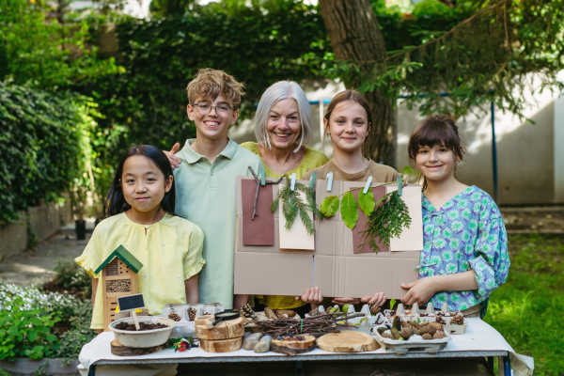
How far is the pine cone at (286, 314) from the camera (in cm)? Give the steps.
Edges: (275, 313), (296, 313)
Actual size ≈ 9.1 cm
Size in the image = 296 - 275 = 21 px
Focal length ≈ 470 px
Depth = focal length × actual size / size in the image = 470 × 9.1 / 21 = 203.7 cm
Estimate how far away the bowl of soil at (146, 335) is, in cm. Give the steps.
Edges: (109, 326), (174, 326)
Actual size ≈ 23.8 cm
Size in the image = 174 - 109 = 65 px
Depth = focal length × actual size / size in the image = 470 × 23.8 / 65 = 172.1 cm
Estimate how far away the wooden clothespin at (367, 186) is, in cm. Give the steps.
Edges: (371, 175), (364, 194)
Actual size ≈ 8.6 cm
Size in the image = √((371 - 364)² + (194 - 175)²) = 20 px
Depth = focal length × actual size / size in the image = 470 × 8.6 / 20 = 202.1 cm
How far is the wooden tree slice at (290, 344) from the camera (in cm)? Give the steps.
Edges: (270, 346), (315, 343)
Actual size ≈ 16.5 cm
Size in the image = √((315 - 270)² + (346 - 343)²) = 45 px
Depth = focal length × actual size / size in the image = 470 × 16.5 / 45 = 172.3 cm
